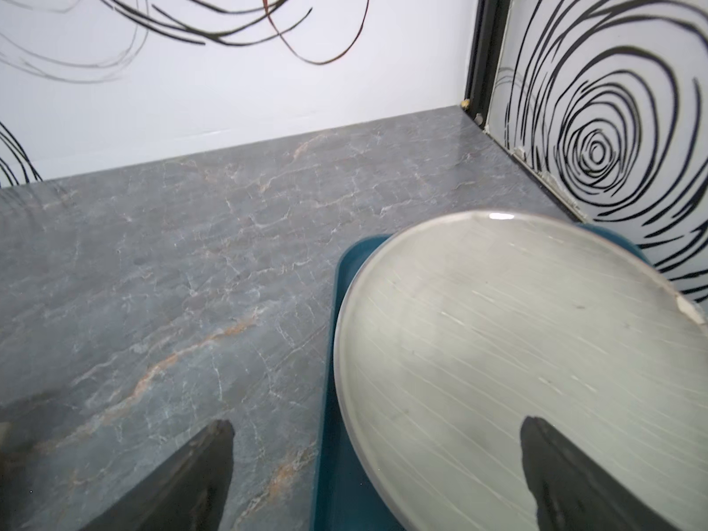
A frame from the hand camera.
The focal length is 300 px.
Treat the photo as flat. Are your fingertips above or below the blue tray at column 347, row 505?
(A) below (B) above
(B)
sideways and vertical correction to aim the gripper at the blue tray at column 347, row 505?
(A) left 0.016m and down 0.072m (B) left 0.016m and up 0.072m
(A)
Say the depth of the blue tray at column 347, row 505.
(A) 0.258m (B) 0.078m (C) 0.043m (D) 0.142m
(D)
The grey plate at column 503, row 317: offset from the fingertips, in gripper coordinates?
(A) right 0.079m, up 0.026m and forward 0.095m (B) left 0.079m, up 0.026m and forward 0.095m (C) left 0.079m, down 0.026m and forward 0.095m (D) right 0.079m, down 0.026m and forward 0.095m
(D)
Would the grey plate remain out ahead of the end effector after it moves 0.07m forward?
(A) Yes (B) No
(A)
